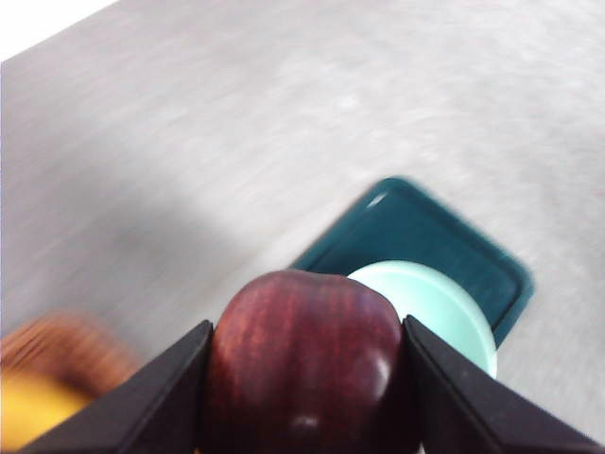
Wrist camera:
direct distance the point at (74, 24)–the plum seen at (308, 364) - 52 centimetres
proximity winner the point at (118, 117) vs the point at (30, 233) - the point at (30, 233)
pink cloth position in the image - not in view
